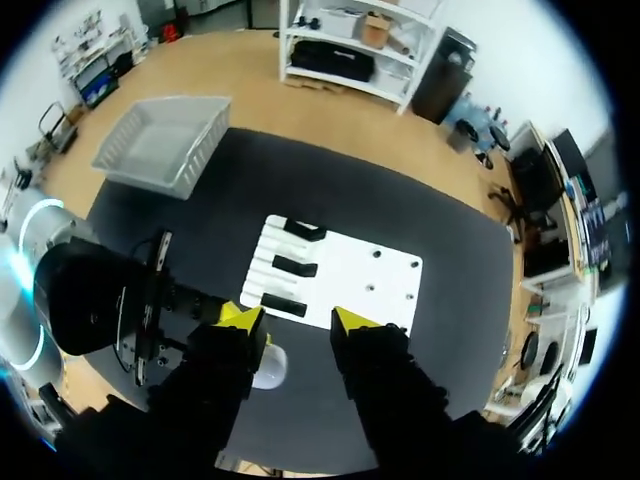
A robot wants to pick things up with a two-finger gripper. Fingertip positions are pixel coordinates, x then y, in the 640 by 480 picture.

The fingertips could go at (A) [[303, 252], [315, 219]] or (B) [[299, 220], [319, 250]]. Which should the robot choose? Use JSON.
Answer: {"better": "A", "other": "slips"}

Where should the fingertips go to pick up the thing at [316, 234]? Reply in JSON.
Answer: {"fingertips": [[300, 245], [307, 223]]}

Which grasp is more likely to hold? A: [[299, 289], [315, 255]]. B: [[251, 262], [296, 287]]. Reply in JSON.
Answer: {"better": "A", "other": "slips"}

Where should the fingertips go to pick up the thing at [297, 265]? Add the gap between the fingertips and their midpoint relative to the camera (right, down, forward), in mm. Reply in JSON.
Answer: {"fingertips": [[290, 281], [297, 256]], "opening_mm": 42, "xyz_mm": [-20, 55, 328]}

